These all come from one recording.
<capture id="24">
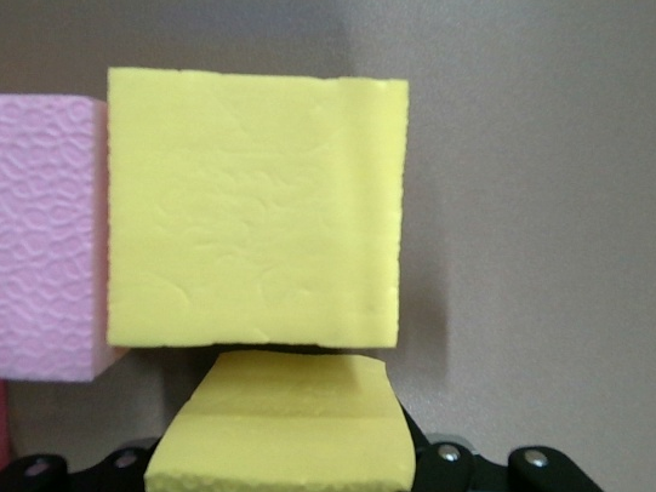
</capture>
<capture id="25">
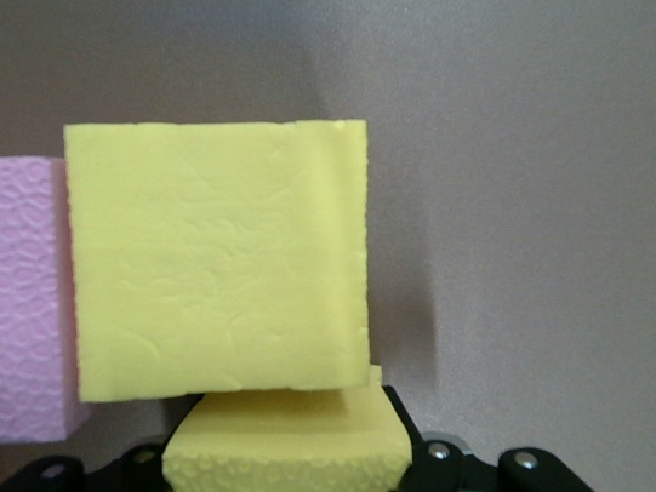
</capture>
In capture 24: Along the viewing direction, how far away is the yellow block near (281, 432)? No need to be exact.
11 cm
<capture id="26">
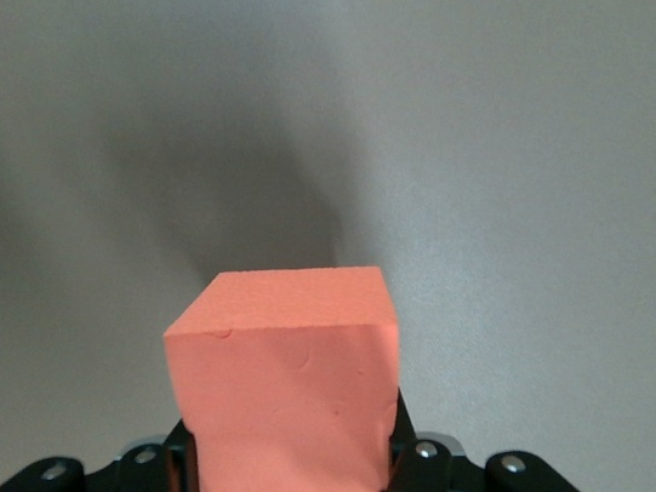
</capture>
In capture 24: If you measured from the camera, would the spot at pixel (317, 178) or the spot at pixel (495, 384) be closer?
The spot at pixel (317, 178)
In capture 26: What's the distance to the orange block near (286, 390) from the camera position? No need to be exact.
12 cm
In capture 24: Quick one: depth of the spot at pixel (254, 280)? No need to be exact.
10 cm
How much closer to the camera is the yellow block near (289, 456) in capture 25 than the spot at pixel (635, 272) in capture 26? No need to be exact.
14 cm
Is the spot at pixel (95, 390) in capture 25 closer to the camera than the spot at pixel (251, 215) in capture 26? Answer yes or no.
Yes
